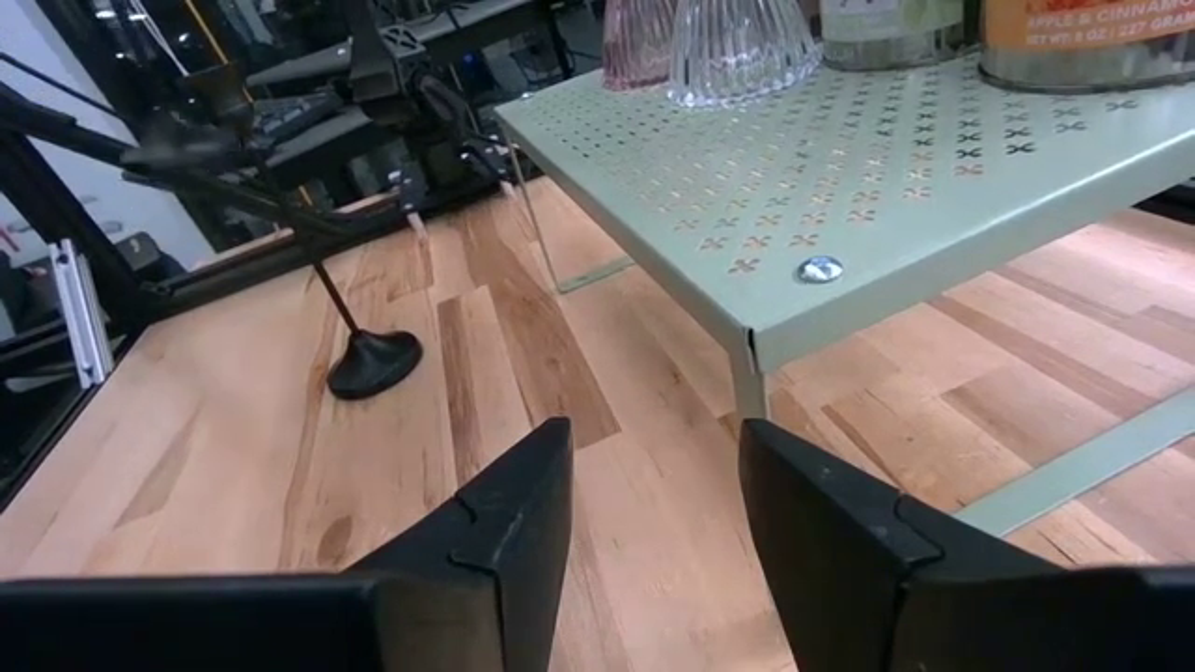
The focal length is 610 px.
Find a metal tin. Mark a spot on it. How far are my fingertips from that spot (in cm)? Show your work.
Where the fingertips would meet: at (669, 442), depth ≈ 10.9 cm
Metal tin: at (882, 34), depth ≈ 22.6 cm
Forward = object depth − fingertip depth = 22.6 − 10.9 = 11.7 cm
Right of the fingertips ≈ 9.2 cm
Down from the fingertips ≈ -13.4 cm
Straight-line distance = √(forward² + right² + down²) = √(11.7² + 9.2² + (-13.4)²) = 20.0 cm
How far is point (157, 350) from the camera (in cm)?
57.7
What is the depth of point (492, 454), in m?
0.324
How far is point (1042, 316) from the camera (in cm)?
29.6
